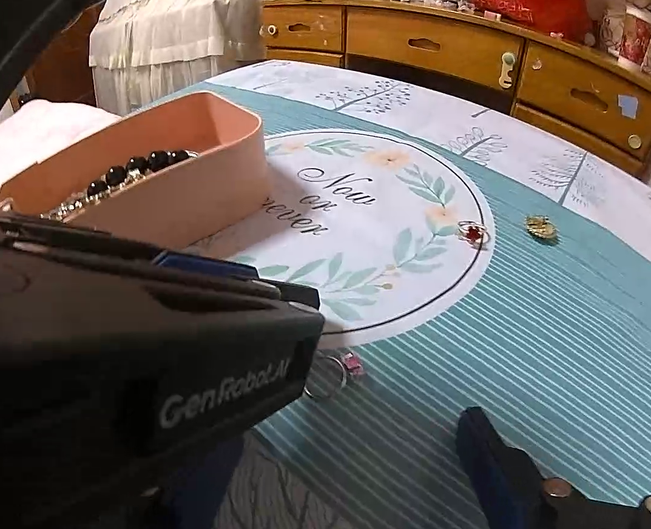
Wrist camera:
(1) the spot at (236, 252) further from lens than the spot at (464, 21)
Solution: Nope
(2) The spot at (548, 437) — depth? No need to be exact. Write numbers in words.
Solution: Twelve centimetres
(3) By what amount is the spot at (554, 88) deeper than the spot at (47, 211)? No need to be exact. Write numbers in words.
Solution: Fifty-four centimetres
